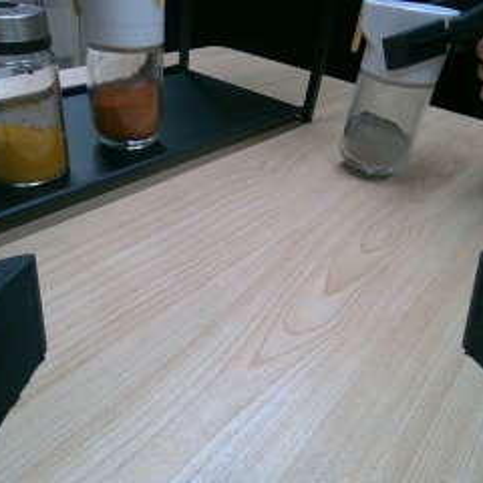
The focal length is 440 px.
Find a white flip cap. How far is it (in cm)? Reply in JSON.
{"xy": [123, 23], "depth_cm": 33.5}
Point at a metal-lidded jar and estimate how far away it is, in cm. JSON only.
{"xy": [7, 61], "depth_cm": 27.7}
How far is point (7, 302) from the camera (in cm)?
8.0
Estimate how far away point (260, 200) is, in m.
0.375
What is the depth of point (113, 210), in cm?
33.7
